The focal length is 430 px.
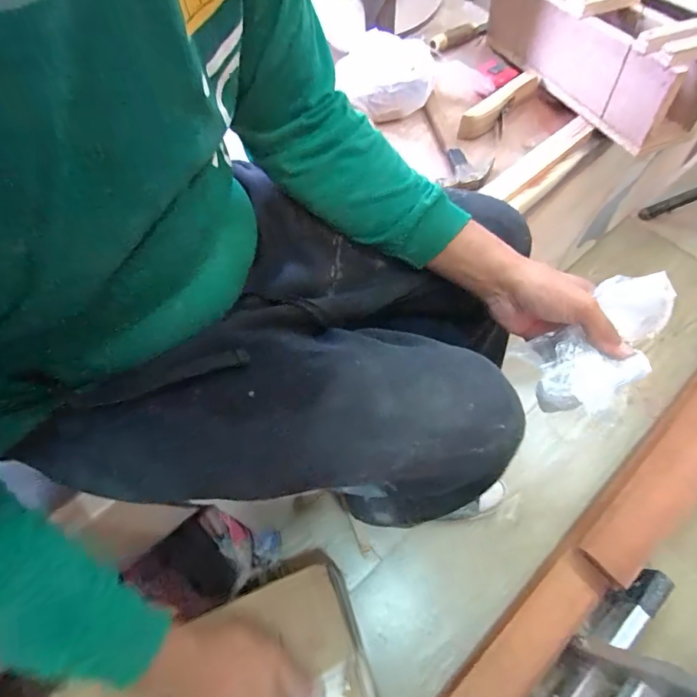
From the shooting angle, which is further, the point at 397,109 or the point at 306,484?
the point at 397,109

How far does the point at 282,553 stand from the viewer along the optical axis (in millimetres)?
762

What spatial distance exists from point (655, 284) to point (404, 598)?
625mm

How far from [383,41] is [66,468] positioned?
0.868 meters

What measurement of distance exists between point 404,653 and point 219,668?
424 mm

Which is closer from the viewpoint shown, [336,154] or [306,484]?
[306,484]

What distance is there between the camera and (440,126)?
773 mm

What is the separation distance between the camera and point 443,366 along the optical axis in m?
0.360

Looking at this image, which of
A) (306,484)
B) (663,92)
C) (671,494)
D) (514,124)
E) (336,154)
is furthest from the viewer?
(514,124)

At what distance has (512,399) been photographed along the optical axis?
366 millimetres

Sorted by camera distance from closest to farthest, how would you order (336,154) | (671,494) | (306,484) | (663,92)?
(306,484)
(336,154)
(663,92)
(671,494)

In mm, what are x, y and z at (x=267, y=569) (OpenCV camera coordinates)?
(-138, 375, 729)

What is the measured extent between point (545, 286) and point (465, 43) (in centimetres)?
72.3

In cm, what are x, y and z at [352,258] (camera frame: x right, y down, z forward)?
(0.4, -10.0, 47.0)

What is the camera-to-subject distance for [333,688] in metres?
0.443

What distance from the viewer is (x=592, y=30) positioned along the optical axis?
0.636 m

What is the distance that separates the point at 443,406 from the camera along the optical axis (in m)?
0.340

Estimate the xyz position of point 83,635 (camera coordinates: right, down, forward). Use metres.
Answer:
(-0.209, 0.226, 0.339)

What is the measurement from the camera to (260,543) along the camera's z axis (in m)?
0.711

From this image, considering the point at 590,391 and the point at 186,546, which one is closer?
the point at 590,391

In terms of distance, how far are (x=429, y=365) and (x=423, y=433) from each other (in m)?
0.058

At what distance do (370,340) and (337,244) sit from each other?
0.137 m

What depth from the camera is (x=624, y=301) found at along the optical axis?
16.79 inches
